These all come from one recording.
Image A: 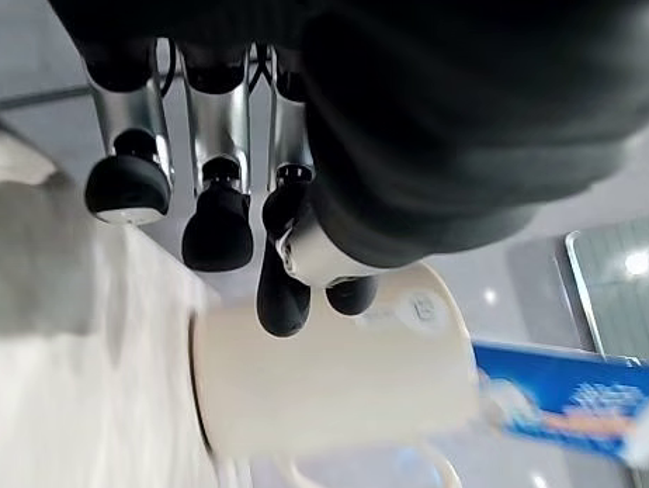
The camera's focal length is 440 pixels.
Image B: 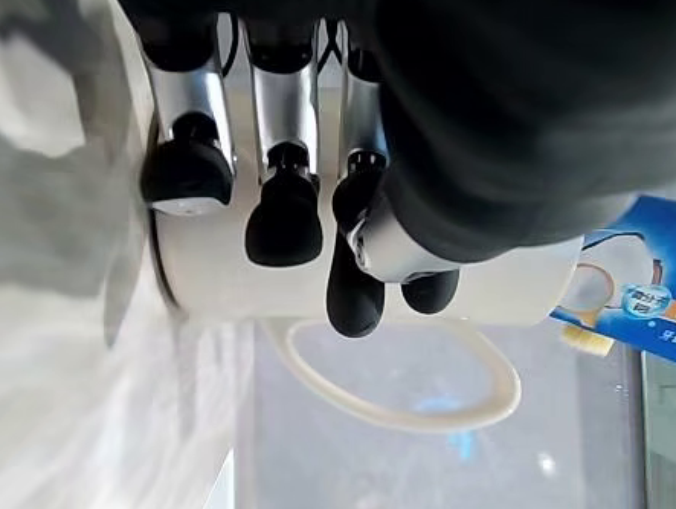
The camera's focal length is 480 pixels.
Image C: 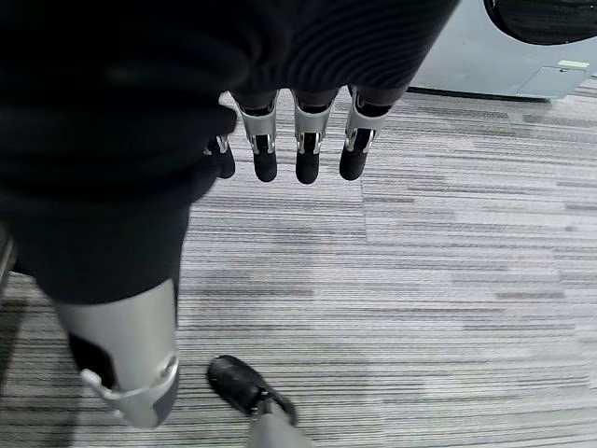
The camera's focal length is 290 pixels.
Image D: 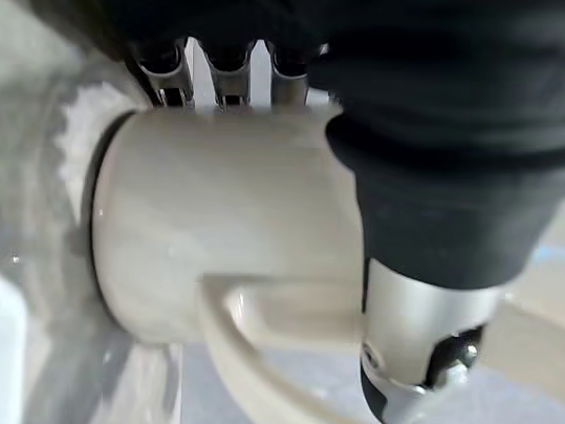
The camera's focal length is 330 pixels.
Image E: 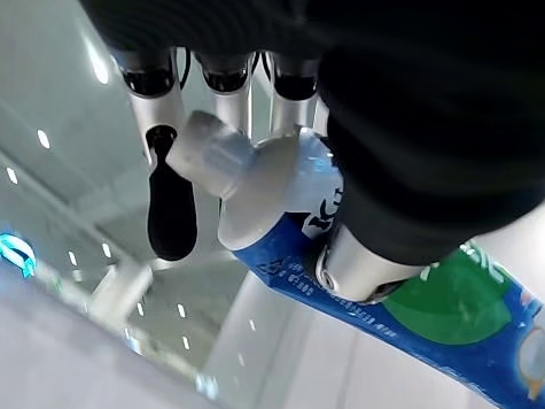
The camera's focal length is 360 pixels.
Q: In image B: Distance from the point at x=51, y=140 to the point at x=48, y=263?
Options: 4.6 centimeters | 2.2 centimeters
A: 2.2 centimeters
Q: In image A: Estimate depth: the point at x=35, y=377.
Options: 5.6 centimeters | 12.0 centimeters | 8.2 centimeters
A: 8.2 centimeters
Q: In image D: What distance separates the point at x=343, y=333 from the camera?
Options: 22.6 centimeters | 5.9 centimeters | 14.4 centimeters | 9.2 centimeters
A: 9.2 centimeters
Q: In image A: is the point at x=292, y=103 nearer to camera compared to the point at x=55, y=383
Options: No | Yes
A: No
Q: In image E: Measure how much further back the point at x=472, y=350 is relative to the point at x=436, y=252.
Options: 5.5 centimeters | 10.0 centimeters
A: 5.5 centimeters
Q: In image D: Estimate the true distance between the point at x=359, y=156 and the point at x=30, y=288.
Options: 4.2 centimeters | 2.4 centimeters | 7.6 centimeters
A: 7.6 centimeters
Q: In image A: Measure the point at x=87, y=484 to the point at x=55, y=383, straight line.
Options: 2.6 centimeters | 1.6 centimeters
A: 2.6 centimeters
